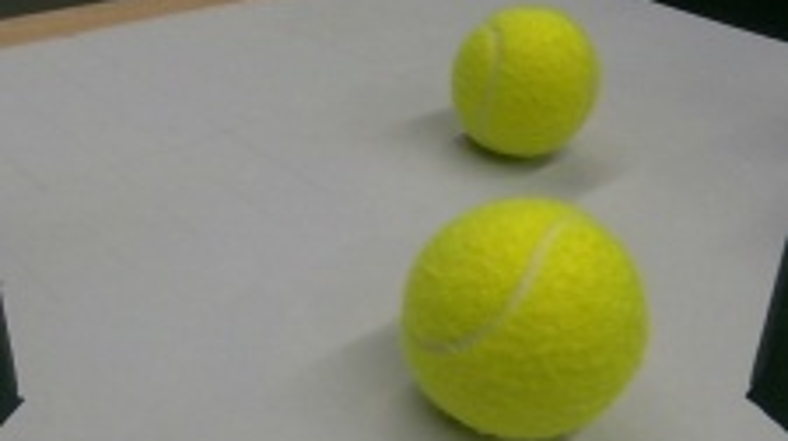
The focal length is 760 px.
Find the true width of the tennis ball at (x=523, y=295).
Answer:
6.4 cm
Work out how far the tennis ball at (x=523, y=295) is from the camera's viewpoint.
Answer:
19.0 cm
